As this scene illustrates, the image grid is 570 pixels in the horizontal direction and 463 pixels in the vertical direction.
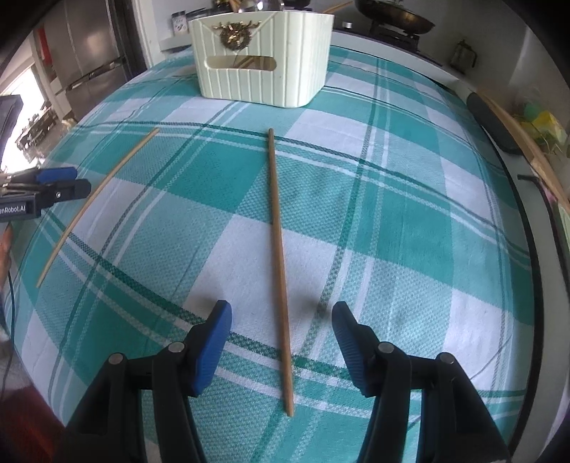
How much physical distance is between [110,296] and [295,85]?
270mm

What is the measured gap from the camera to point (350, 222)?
0.507ft

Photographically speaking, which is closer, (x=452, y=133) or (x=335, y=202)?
(x=335, y=202)

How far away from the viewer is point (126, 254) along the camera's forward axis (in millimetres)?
139

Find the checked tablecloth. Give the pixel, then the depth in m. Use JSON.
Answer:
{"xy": [410, 214], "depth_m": 0.160}

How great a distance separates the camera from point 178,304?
4.93 inches

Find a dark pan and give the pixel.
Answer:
(395, 14)

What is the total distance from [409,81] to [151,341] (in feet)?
2.066

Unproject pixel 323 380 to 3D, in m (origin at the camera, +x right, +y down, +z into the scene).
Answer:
(0.024, 0.077, 0.107)

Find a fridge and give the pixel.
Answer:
[88,43]

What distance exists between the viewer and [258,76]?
0.194m

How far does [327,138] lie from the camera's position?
0.200m

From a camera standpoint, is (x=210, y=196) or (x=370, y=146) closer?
(x=210, y=196)

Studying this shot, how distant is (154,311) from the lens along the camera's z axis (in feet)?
0.399

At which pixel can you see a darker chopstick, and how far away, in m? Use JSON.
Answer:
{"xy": [278, 248], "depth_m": 0.144}

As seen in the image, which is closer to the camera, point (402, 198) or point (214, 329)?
point (214, 329)

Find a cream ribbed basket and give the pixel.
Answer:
(263, 56)

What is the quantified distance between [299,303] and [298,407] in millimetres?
64

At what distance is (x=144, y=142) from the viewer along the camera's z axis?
20.2cm

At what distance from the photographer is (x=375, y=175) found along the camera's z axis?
178mm

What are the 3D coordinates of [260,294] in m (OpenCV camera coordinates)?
(-0.012, 0.029, 0.131)

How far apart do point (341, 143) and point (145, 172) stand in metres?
0.197

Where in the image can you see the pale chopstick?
(91, 199)
